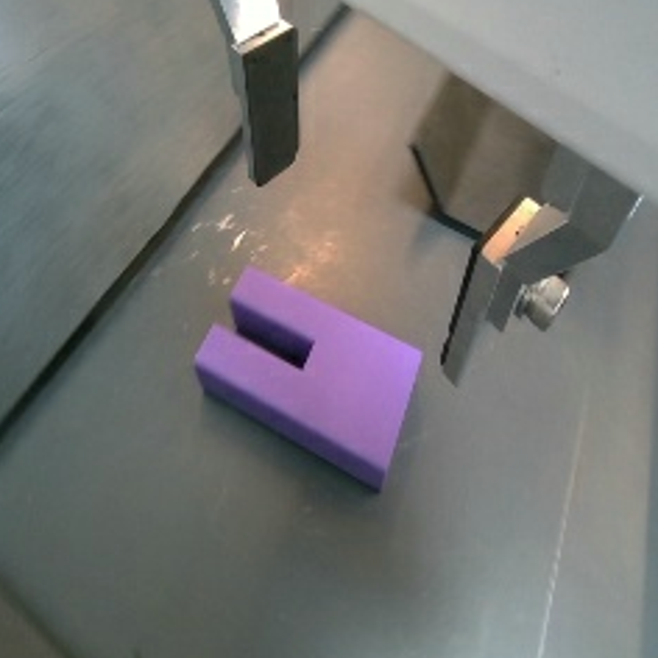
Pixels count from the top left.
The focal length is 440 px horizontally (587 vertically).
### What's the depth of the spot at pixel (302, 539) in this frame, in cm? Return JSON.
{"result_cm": 19.4}

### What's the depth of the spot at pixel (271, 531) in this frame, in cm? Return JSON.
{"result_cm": 19.6}

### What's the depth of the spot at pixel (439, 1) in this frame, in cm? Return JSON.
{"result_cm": 7.0}

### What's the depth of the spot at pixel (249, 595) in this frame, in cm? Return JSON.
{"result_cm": 18.4}

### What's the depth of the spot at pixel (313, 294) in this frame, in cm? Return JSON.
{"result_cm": 25.5}

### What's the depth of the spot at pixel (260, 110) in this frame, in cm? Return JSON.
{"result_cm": 14.3}

